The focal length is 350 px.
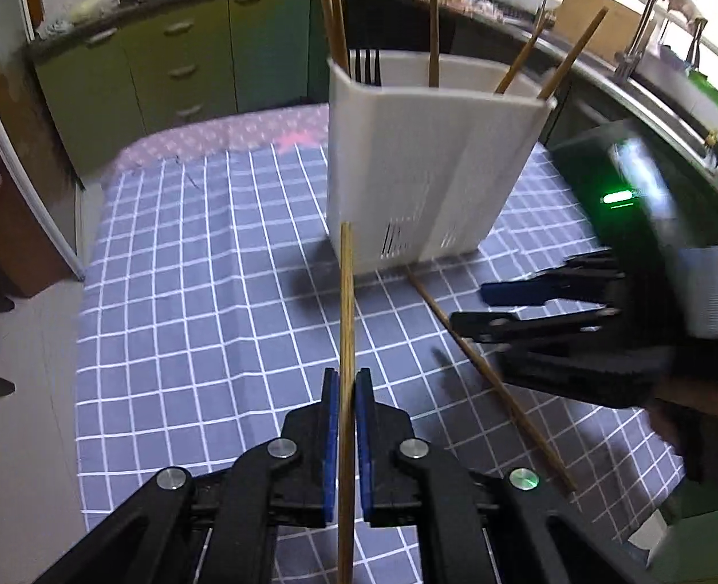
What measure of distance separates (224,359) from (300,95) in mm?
1869

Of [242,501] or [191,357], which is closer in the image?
[242,501]

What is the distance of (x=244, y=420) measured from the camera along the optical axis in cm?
21.1

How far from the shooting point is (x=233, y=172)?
0.346 m

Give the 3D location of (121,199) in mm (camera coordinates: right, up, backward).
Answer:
(-259, 102, -313)

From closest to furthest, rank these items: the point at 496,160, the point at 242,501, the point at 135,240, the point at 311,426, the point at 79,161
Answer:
the point at 242,501 < the point at 311,426 < the point at 496,160 < the point at 135,240 < the point at 79,161

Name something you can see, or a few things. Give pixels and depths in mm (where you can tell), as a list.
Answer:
- wooden chopstick (347, 320)
- sink counter (681, 90)
- blue checked cloth (211, 285): 266 mm
- white utensil holder (423, 171): 206 mm

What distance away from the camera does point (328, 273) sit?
0.932 ft

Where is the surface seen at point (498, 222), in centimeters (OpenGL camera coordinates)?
(14.6, 7.3, -34.4)

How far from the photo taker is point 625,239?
10.0cm

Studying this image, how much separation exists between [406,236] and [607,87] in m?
0.770

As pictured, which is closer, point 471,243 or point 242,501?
point 242,501

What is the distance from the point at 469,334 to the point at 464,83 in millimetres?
179

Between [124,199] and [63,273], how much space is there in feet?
3.692

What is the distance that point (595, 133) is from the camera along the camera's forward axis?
94mm

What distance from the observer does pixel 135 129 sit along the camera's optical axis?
128.2cm

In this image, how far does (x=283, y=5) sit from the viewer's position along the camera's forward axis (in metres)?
1.201

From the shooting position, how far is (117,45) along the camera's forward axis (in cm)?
90.7
